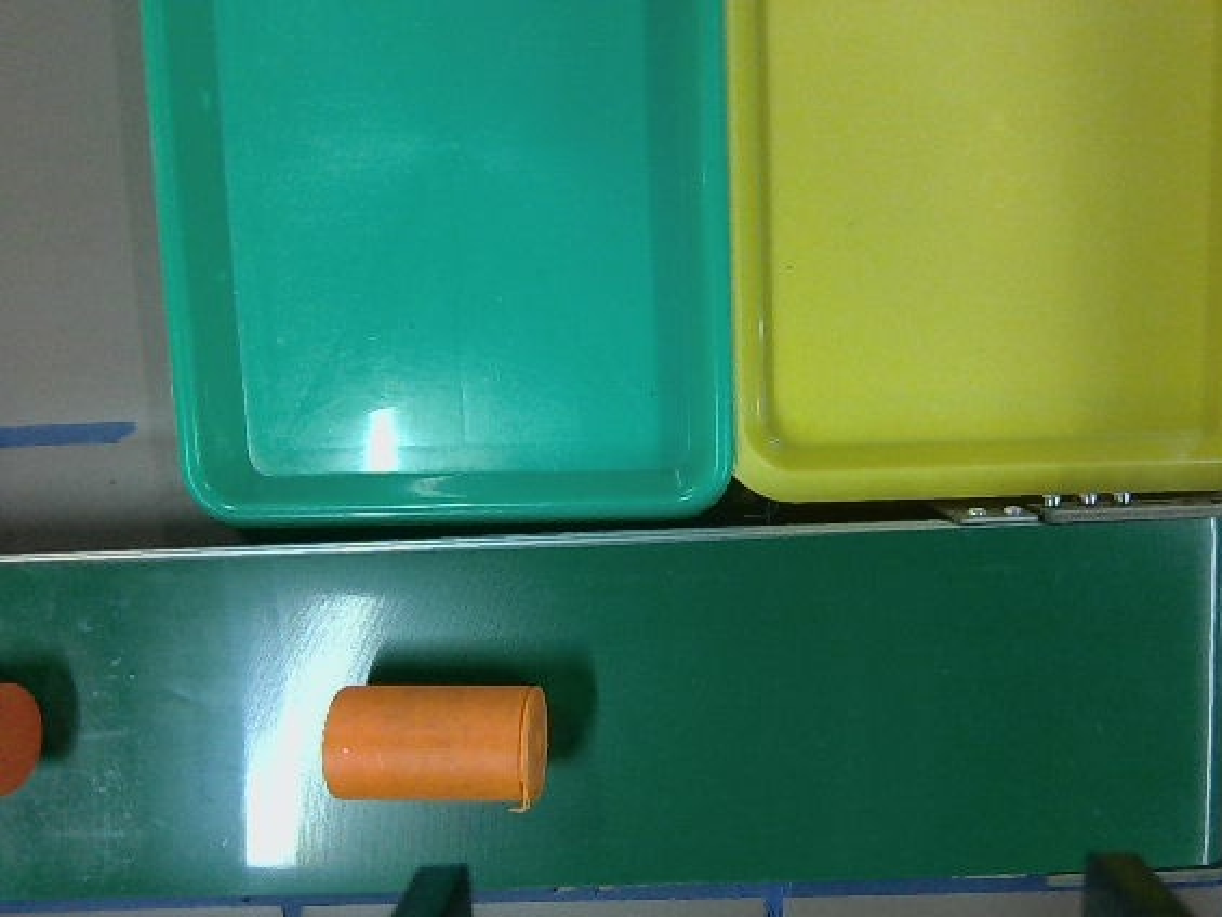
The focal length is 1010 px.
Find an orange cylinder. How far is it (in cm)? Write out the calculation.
Pixel: (396, 740)
Opposite edges: (323, 748), (546, 748)
Span in the image = 546 − 323 = 223 px
Actual span ≈ 8.8 cm
Depth = focal length × actual span ÷ span in the image = 1010 × 8.8 ÷ 223 = 39.9 cm
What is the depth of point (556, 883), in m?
0.44
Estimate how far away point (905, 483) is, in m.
0.45
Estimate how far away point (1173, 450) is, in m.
0.46
